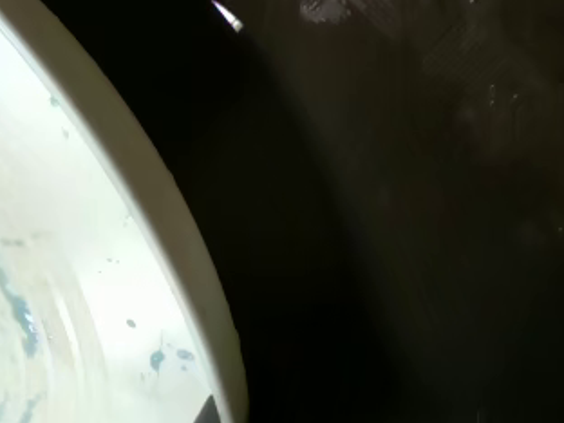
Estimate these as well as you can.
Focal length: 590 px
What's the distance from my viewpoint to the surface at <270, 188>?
approx. 84 mm

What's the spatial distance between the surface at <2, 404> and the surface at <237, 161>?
approx. 77 mm

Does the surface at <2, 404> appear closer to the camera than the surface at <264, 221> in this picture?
no

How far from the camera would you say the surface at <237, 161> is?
approx. 84 mm

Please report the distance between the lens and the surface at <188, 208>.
approx. 88 mm

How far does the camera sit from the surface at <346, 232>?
approx. 82 mm

